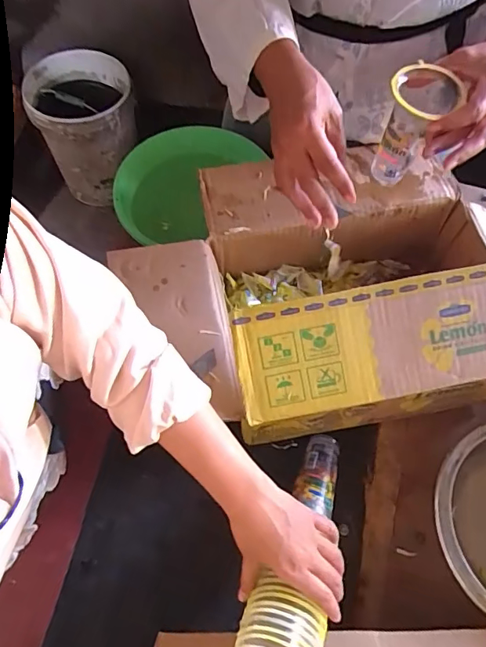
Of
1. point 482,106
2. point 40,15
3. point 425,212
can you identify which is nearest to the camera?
point 482,106

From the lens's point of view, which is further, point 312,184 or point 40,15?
point 40,15

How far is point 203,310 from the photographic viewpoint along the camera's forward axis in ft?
1.790

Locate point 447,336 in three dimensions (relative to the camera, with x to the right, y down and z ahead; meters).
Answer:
(0.214, 0.014, 0.501)

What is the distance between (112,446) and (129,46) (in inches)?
66.81

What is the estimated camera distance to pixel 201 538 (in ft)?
1.879

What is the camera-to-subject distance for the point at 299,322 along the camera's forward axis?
48.9 centimetres

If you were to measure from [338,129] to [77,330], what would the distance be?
1.053 ft

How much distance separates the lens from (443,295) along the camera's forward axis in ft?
1.648

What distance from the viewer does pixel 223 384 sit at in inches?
20.05

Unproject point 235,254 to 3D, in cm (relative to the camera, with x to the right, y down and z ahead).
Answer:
(-1.0, -8.8, 61.7)

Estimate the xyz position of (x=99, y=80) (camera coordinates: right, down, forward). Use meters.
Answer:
(-0.444, -0.751, 1.477)

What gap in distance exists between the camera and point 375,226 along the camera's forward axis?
639mm

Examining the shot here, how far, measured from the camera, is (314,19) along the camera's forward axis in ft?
1.892

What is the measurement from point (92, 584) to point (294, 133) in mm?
538

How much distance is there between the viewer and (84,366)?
37.2 centimetres

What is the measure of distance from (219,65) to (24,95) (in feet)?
3.350

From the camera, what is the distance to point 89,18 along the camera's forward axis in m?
1.738

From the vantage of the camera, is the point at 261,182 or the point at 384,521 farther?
the point at 261,182

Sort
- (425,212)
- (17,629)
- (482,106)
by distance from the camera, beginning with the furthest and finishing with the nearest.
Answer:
(425,212) > (17,629) > (482,106)

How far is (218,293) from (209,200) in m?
0.135

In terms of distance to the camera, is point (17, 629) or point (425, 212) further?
point (425, 212)

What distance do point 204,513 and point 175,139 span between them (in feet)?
1.761
